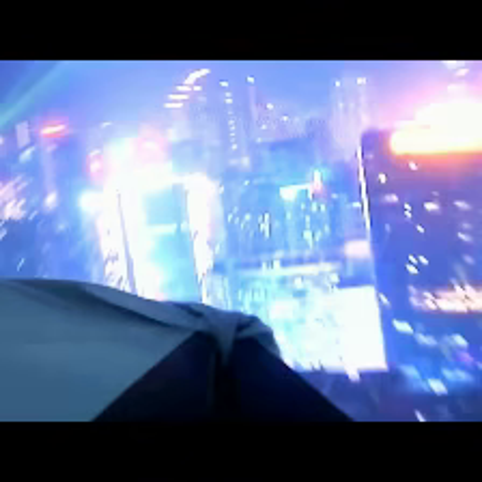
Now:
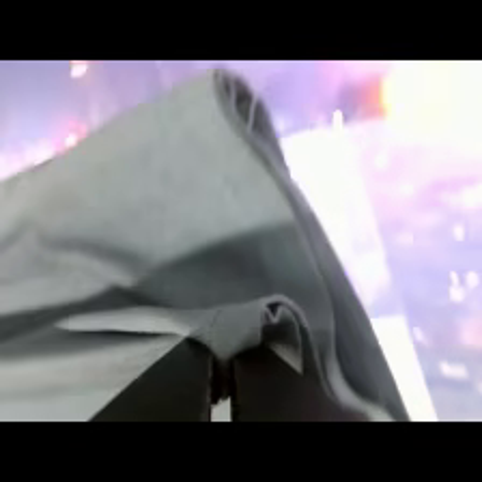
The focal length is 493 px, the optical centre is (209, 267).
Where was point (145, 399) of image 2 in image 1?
on the gripper
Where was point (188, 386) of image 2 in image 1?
on the gripper
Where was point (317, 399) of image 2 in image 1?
on the gripper
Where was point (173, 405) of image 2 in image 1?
on the gripper
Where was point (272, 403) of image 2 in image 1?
on the gripper
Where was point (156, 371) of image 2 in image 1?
on the gripper
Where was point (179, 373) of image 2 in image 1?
on the gripper
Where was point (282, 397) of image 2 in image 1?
on the gripper
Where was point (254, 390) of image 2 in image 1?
on the gripper
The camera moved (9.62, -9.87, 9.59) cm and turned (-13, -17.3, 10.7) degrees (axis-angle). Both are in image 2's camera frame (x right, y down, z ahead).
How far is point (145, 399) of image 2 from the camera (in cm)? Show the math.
Match in image 1: it moves with the camera, so can't triangulate
Estimated depth ≈ 10.7 cm
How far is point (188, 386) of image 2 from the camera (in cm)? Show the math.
Match in image 1: it moves with the camera, so can't triangulate
Estimated depth ≈ 11.4 cm
